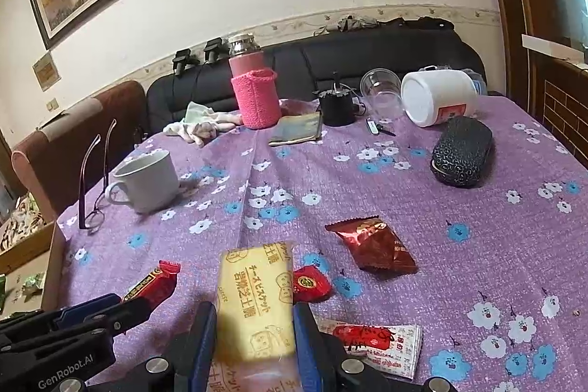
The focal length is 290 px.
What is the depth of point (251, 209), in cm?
32.6
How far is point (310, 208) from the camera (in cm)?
30.2
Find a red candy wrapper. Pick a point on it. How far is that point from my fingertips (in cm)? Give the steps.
Where the fingertips would meet: at (253, 313), depth ≈ 12.9 cm
Red candy wrapper: at (158, 286), depth ≈ 21.4 cm
Forward = object depth - fingertip depth = 21.4 - 12.9 = 8.5 cm
Right of the fingertips ≈ -7.1 cm
Down from the fingertips ≈ 0.4 cm
Distance = sqrt(forward^2 + right^2 + down^2) = sqrt(8.5^2 + (-7.1)^2 + 0.4^2) = 11.1 cm
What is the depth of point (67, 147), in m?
1.258
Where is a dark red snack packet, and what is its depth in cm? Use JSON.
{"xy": [373, 245], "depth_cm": 20.9}
